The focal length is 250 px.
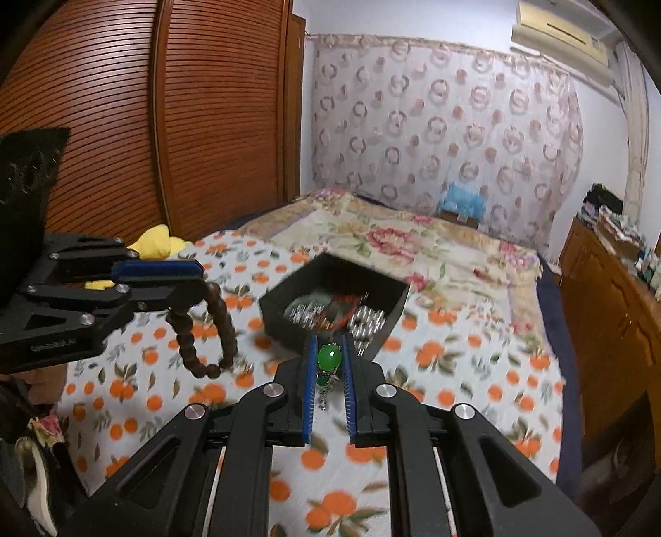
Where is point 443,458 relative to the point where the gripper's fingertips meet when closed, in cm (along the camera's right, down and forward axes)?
(3.4, 1.9, -7.1)

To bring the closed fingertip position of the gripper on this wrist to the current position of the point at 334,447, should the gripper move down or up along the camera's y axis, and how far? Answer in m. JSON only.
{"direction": "down", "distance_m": 0.116}

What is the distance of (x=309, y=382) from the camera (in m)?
0.088

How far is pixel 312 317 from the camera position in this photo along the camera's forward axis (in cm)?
31.3

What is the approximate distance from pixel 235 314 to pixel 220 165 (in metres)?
0.918

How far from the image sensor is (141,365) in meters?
0.240

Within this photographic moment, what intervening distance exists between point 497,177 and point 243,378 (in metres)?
2.094

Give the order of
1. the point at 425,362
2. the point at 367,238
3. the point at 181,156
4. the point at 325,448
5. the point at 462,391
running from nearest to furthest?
the point at 325,448
the point at 462,391
the point at 425,362
the point at 181,156
the point at 367,238

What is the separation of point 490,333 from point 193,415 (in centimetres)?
36.0

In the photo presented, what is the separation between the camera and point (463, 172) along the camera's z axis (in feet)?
5.497

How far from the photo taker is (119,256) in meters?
0.118

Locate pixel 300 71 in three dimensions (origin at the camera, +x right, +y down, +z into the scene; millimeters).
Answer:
(-253, -1822, 1683)

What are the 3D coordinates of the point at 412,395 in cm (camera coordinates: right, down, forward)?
(2.8, 3.9, 7.6)

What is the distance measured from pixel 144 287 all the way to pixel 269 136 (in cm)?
130.7

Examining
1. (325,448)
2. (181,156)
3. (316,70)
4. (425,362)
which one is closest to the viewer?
(325,448)

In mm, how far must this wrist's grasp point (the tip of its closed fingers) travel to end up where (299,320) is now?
186

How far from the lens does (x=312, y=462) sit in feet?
0.591

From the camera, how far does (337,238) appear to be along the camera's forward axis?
1124 millimetres

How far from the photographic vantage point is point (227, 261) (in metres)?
0.427

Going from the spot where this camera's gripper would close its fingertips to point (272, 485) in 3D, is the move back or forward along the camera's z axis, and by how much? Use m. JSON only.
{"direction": "forward", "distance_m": 0.030}

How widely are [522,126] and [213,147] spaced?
79.75 inches

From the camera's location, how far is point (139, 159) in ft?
2.142

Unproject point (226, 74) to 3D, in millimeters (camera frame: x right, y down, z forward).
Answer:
(-437, -869, 756)

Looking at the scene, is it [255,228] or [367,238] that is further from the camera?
[367,238]

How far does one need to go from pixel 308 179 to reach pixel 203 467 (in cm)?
254.3

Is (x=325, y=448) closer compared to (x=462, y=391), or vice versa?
(x=325, y=448)

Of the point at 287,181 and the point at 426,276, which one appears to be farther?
the point at 287,181
